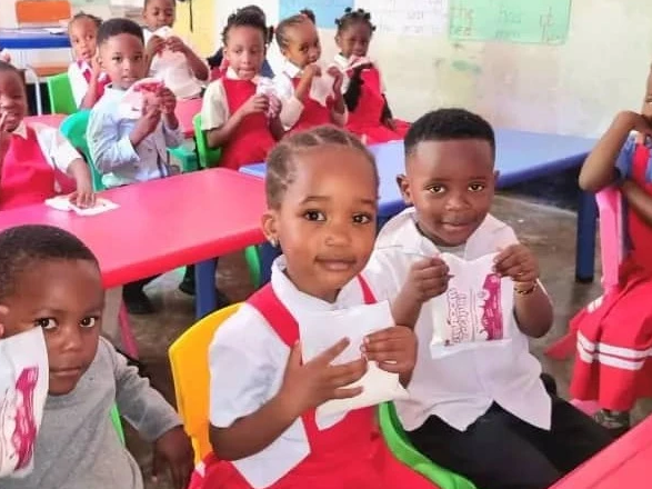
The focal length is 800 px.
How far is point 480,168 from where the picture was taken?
68.9 inches

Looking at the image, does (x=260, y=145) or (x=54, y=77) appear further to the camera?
(x=54, y=77)

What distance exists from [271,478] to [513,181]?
200 cm

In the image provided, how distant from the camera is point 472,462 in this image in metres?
1.62

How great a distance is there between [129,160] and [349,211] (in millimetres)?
2027

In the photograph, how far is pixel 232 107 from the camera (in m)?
3.55

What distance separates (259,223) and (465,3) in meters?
3.70

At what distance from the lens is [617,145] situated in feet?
7.46

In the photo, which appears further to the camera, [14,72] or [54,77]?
[54,77]

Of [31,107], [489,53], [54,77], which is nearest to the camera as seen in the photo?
[54,77]

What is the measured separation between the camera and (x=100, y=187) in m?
3.36

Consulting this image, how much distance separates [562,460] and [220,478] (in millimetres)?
743

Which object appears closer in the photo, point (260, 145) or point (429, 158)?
point (429, 158)

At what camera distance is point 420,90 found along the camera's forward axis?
5.78 m

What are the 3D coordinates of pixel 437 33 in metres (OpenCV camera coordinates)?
(0.75, -1.44, 5.59)

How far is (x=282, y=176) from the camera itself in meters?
1.42

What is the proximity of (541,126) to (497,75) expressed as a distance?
0.45 meters

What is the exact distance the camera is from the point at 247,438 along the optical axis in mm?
1277

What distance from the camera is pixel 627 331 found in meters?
2.32

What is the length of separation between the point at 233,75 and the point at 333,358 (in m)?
2.57

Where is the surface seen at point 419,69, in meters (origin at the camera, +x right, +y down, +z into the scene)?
(0.65, -1.23, 5.74)

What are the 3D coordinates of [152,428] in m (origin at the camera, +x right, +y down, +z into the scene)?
(-0.31, 0.33, 1.40)

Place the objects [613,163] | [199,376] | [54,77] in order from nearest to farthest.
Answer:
[199,376], [613,163], [54,77]
